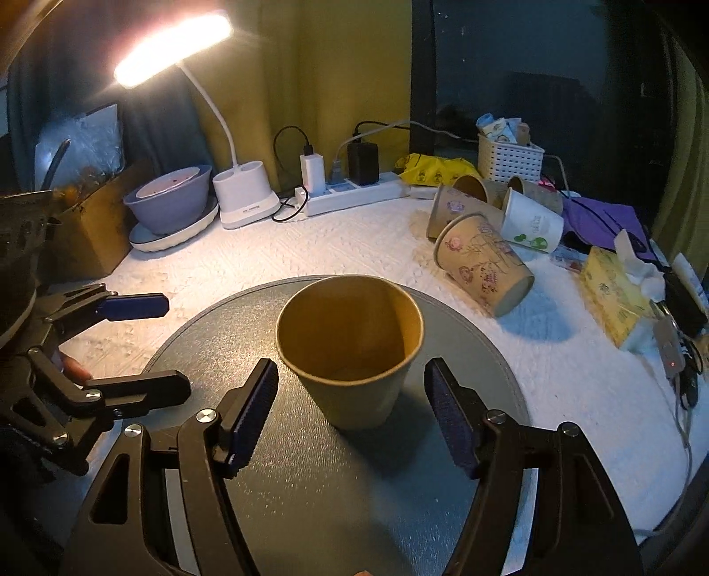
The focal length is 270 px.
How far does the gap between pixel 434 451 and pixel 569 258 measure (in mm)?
310

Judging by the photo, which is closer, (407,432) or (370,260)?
(407,432)

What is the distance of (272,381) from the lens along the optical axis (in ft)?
0.36

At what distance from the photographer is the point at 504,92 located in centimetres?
46.4

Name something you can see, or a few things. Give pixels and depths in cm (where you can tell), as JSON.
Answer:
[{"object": "power strip", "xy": [355, 193], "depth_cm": 40.6}, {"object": "round grey mat", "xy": [310, 496], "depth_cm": 12.5}, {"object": "yellow tissue box", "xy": [616, 301]}, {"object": "plain tan paper cup", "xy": [350, 350], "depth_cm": 18.0}, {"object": "white basket", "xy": [510, 162], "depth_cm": 34.1}]

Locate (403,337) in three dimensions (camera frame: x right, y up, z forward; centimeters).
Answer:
(2.9, -2.6, 14.8)

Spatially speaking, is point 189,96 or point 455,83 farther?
point 455,83

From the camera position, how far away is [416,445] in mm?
147

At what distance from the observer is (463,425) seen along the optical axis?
0.244 ft

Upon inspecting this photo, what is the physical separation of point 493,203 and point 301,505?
1.249 feet

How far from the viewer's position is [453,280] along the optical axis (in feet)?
0.88

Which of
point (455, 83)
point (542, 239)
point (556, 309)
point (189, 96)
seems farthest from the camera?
point (455, 83)

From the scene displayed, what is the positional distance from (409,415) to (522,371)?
100 mm

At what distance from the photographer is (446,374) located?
0.10 metres

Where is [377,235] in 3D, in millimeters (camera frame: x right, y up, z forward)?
(34, 71, 347)

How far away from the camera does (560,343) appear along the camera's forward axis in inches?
7.52

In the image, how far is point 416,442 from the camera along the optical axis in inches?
5.85

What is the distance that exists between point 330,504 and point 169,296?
27.8 centimetres
